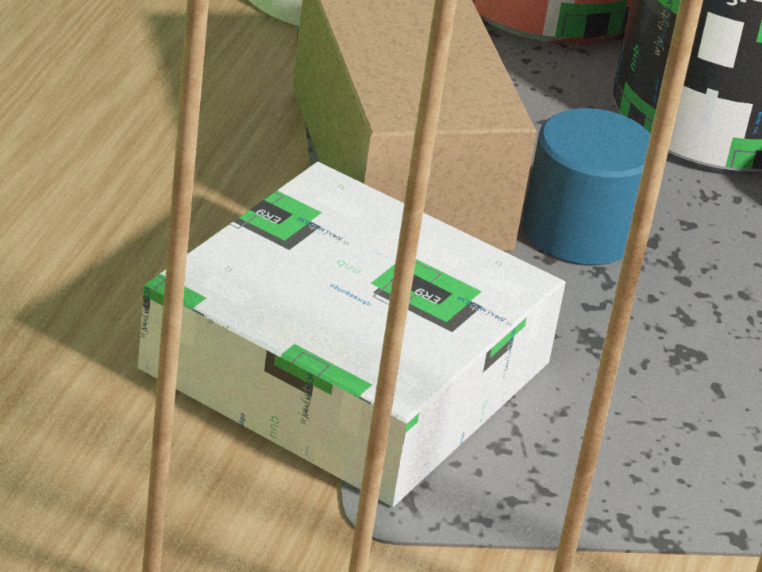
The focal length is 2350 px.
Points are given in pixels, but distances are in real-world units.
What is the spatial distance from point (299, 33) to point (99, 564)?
9.13 inches

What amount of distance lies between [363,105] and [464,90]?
0.03m

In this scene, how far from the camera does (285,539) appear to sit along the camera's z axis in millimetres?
600

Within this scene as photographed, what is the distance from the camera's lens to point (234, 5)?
0.81 metres

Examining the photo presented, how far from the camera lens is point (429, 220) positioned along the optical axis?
66.6 centimetres

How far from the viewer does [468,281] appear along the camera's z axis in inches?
25.37

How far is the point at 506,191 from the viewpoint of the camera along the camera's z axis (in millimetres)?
695

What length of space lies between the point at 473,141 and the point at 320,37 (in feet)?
0.24

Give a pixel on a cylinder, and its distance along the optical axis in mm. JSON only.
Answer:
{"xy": [585, 185], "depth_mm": 691}

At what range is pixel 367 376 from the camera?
1.989ft

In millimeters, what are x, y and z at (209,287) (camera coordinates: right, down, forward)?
(-46, 0, 629)

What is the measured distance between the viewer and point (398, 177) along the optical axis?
683 millimetres

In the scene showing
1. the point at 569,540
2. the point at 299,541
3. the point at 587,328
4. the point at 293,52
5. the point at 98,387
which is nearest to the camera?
the point at 569,540

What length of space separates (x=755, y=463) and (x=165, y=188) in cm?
20.0

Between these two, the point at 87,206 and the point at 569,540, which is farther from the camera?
the point at 87,206

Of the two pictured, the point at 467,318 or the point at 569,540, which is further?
the point at 467,318

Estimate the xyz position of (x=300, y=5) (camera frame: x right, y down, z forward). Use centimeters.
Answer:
(-2.7, -9.5, 79.7)

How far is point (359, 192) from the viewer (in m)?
0.67
